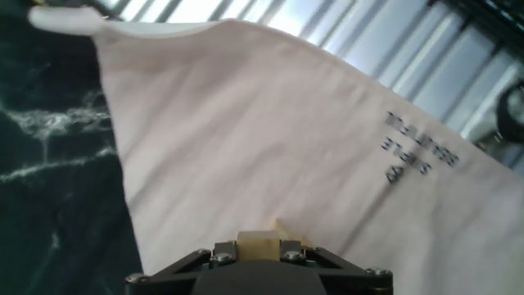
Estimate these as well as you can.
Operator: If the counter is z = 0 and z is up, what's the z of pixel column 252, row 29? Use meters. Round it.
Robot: 0.02
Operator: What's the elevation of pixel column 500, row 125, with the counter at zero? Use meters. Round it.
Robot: 0.04
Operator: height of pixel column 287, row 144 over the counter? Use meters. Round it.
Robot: 0.00
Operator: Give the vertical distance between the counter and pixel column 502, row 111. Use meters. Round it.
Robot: 0.04
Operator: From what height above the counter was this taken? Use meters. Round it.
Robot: 0.36
